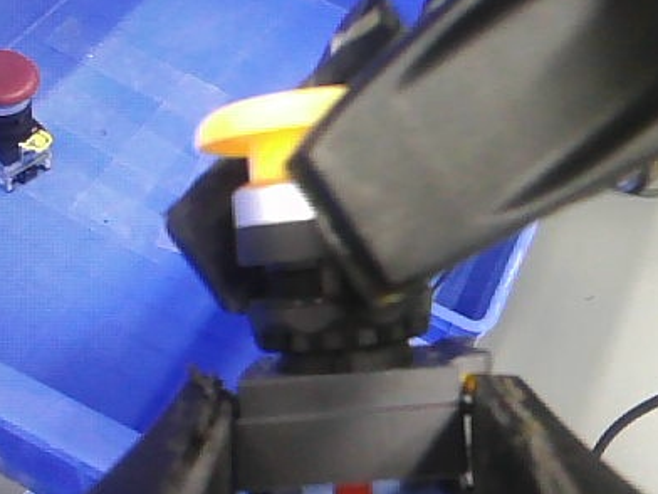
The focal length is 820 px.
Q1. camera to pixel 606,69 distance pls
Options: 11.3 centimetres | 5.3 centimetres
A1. 11.3 centimetres

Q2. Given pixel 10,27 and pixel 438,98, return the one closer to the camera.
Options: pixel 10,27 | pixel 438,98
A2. pixel 438,98

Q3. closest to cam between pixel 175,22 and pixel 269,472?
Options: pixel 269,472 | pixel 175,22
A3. pixel 269,472

